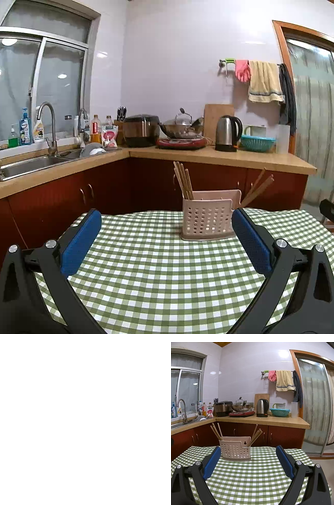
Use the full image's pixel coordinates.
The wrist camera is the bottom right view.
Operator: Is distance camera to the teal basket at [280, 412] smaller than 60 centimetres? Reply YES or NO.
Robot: NO.
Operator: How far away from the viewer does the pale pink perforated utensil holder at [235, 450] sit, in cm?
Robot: 41 centimetres.
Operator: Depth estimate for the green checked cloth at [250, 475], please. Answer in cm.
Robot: 32 centimetres.
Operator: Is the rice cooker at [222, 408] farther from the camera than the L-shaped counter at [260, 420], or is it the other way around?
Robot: The rice cooker.
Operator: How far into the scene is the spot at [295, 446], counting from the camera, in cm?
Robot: 65 centimetres.
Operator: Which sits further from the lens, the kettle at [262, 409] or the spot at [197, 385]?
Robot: The spot at [197, 385].
